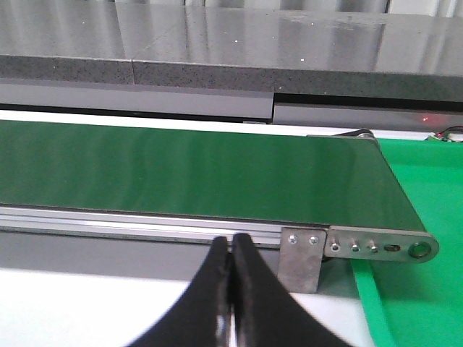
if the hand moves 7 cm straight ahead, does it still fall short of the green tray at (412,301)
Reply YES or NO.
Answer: YES
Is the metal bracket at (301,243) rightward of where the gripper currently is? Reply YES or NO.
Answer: YES
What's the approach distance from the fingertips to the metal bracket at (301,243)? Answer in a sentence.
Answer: Measured along the approach axis, the fingertips are short of the metal bracket at (301,243) by 13.9 cm.
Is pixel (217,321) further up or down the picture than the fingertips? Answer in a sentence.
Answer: Pixel (217,321) is further down in the picture.
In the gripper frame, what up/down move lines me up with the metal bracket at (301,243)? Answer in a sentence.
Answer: For the arm to point straight at the metal bracket at (301,243), its up/down shift in gripper coordinates is 8.3 cm down.
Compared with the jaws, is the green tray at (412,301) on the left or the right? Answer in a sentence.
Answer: Compared with the jaws, the green tray at (412,301) is off to the right.
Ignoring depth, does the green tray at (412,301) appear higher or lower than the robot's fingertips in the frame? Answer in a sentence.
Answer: In the frame, the green tray at (412,301) appears lower than the robot's fingertips.
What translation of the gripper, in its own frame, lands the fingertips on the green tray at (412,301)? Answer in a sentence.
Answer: Using the gripper's own axes, the move from the fingertips to the green tray at (412,301) is 14.6 cm right, 13.7 cm down and 14.0 cm forward.
